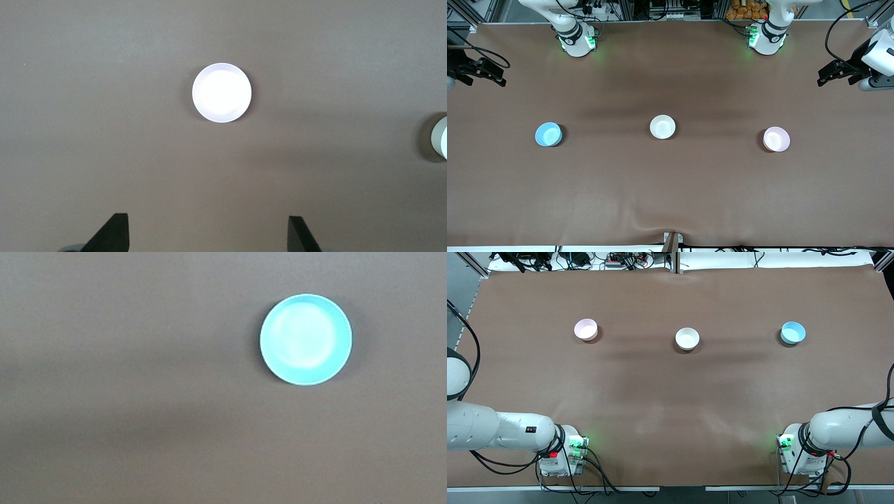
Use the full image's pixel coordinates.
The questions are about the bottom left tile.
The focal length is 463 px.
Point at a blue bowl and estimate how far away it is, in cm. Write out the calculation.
Pixel: (305, 339)
Endpoints: (259, 339), (351, 339)
Apparent size = 351 − 259 = 92 px
Physical size ≈ 12.5 cm
Distance from the camera = focal length × physical size ÷ apparent size = 463 × 12.5 ÷ 92 = 62.9 cm
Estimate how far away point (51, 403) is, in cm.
65.4
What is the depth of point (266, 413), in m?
0.660
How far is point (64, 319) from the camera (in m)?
0.636
